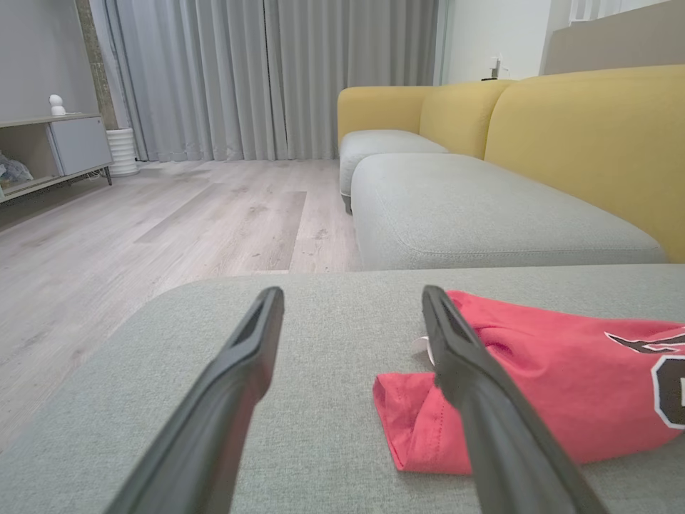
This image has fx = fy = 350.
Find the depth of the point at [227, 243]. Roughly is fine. The point at [227, 243] has a depth from the camera of 159 centimetres.
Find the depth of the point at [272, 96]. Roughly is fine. The point at [272, 96] has a depth from the camera of 352 centimetres.
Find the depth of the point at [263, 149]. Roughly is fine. The point at [263, 149] has a depth from the camera of 371 centimetres.
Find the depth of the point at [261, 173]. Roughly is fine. The point at [261, 173] has a depth from the camera of 304 centimetres.
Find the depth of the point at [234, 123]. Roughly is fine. The point at [234, 123] has a depth from the camera of 361 centimetres.
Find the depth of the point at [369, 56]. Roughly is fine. The point at [369, 56] has a depth from the camera of 341 centimetres.
